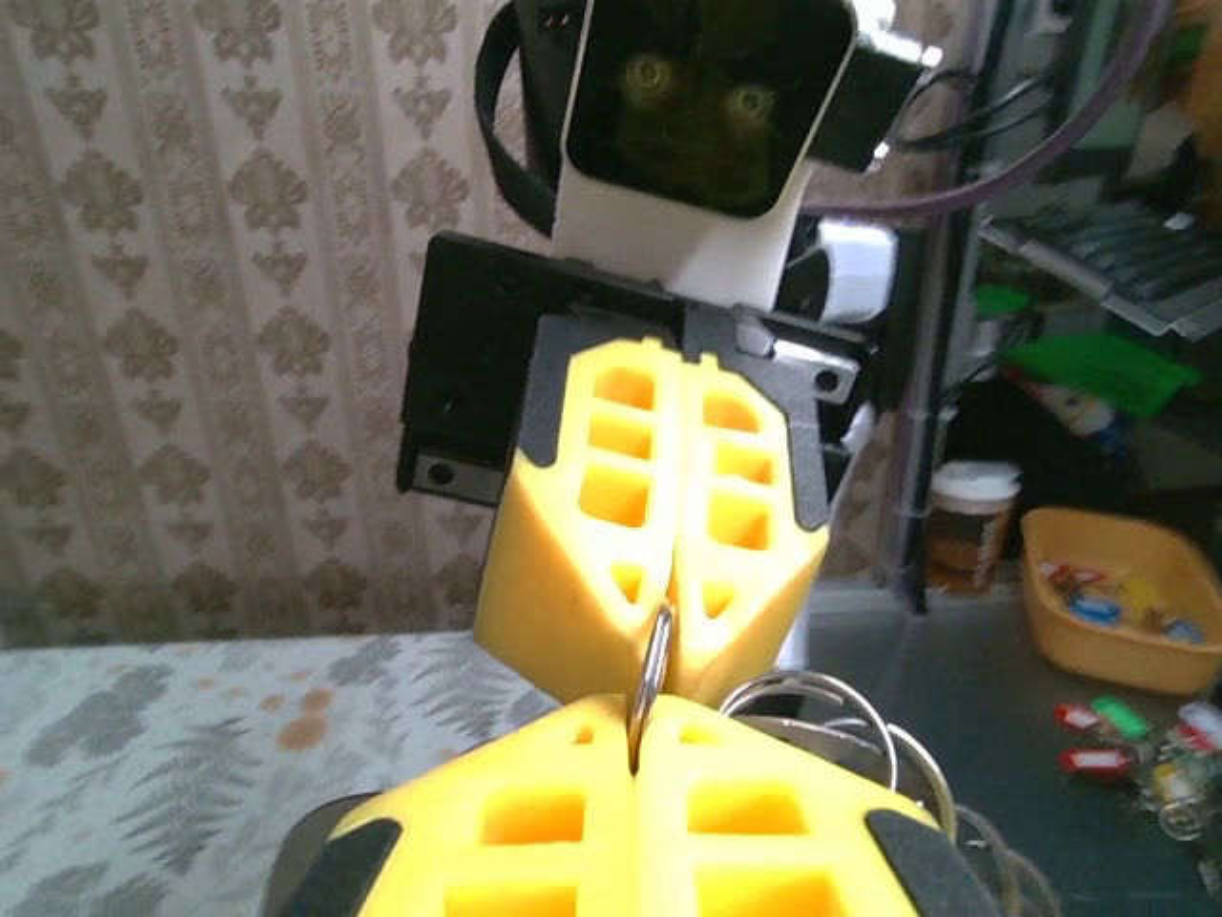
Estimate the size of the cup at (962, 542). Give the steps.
Real size ≈ 14.5 cm
Edge pixels: (952, 588), (981, 462)
Size in pixels = √((981 − 952)² + (588 − 462)²) = 129 px
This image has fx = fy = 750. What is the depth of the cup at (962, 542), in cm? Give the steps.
Distance from the camera = focal length × real size / size in pixels = 750 × 14.5 / 129 = 84.3 cm
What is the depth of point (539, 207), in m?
0.212
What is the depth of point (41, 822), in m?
0.556
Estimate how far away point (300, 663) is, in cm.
72.3
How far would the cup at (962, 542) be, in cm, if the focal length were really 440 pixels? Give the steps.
Distance from the camera = focal length × real size / size in pixels = 440 × 14.5 / 129 = 49.5 cm
